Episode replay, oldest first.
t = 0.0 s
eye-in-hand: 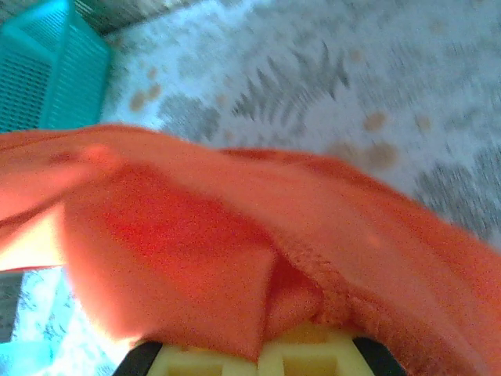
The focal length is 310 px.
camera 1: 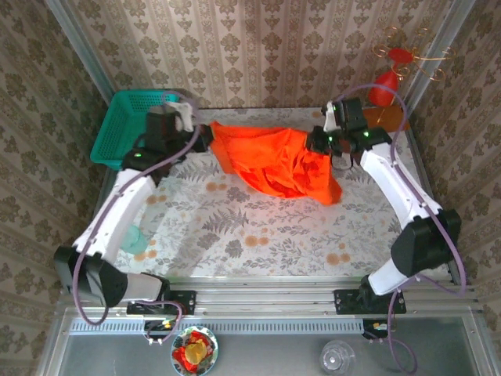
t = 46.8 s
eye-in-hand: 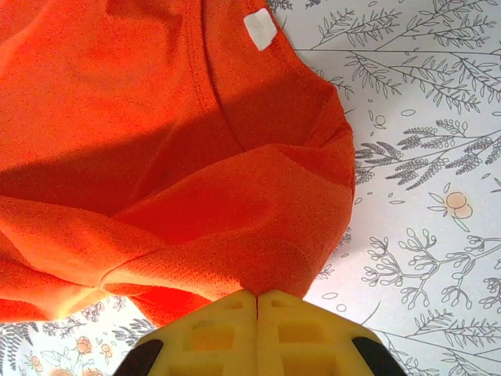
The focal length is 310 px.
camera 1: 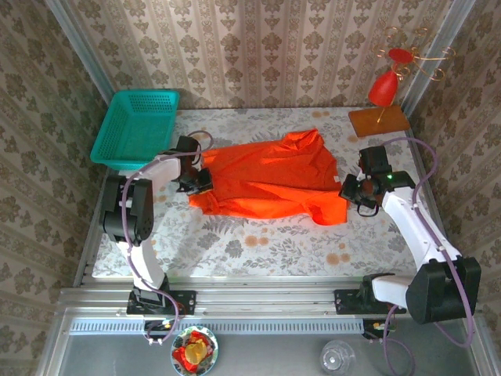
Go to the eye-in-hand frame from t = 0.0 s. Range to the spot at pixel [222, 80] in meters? 0.430
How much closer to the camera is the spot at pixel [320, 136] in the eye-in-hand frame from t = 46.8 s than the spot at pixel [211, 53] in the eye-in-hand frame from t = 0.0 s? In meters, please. 0.252
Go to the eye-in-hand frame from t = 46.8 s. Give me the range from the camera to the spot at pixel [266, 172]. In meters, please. 0.174
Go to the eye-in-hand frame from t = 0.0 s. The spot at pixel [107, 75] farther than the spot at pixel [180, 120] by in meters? 0.113
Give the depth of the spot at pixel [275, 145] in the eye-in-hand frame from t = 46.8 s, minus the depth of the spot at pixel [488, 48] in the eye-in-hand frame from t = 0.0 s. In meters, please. -0.085
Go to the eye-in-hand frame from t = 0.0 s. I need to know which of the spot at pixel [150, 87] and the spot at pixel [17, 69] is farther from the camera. spot at pixel [17, 69]
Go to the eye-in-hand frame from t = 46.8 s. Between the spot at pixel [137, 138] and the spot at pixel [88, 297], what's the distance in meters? 0.144
